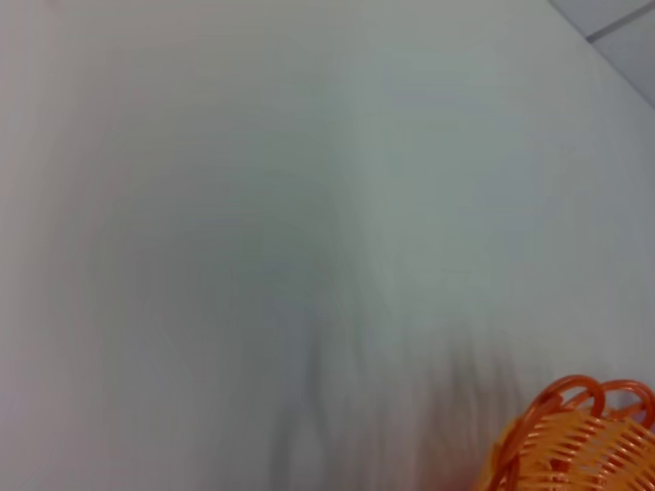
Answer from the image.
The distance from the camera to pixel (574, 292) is 32.3 centimeters.
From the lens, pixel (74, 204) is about 14.3 centimeters away.
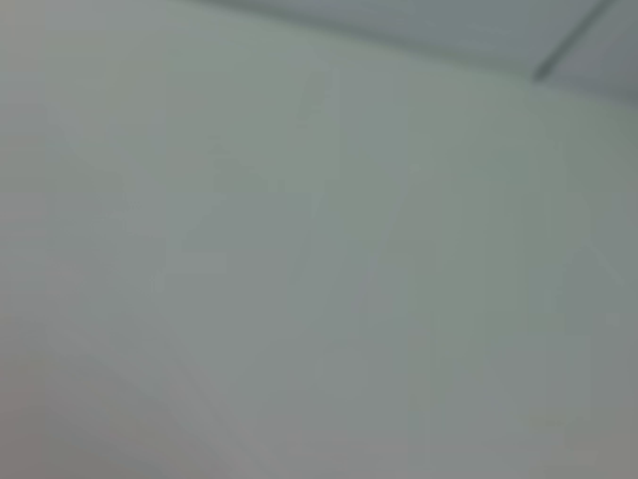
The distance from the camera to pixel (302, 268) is 39.0 centimeters.
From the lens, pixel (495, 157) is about 55.8 centimeters away.
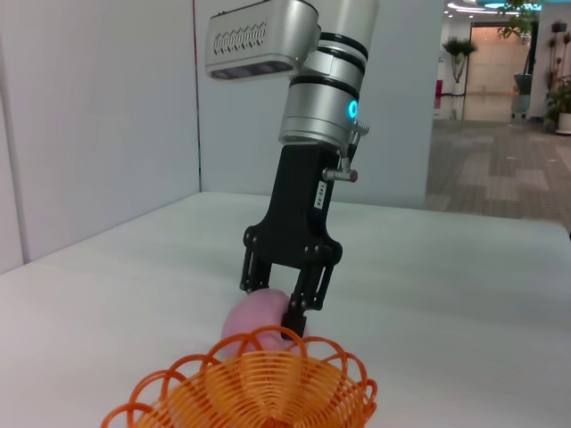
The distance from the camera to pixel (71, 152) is 63.6 centimeters.
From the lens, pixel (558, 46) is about 447.7 centimeters away.
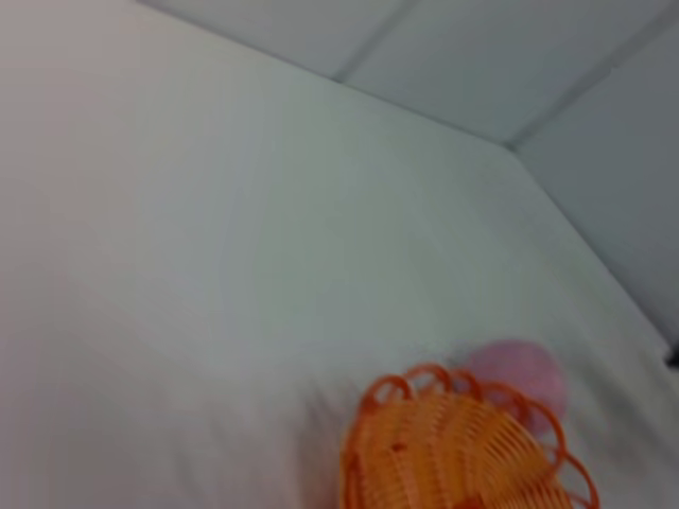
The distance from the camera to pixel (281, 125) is 44.4 centimeters.
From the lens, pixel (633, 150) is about 77.9 centimeters away.
